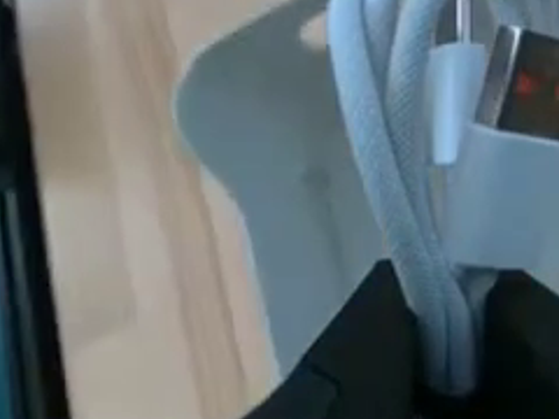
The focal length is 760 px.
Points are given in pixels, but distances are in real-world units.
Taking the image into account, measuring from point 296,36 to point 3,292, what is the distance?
205mm

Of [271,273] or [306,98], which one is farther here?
[306,98]

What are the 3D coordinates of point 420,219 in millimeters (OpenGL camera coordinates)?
(17, -1, -89)

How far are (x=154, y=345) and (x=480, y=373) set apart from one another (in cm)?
24.2

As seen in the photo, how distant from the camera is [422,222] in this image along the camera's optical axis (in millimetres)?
89

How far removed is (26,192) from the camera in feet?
1.22

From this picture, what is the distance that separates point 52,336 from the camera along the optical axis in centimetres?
35.0

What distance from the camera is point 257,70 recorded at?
235 mm

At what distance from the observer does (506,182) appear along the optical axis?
8.9cm

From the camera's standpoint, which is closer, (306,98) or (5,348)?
(306,98)

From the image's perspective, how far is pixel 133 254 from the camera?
1.083ft

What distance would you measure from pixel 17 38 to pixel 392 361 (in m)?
0.37

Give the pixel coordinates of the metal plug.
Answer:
(522, 87)

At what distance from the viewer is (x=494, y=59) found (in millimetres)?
91

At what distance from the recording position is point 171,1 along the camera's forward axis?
0.34 meters

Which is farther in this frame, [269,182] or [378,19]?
[269,182]

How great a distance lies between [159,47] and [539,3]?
0.26 metres

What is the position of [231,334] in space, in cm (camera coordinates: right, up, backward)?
(-1.7, -4.7, -29.7)
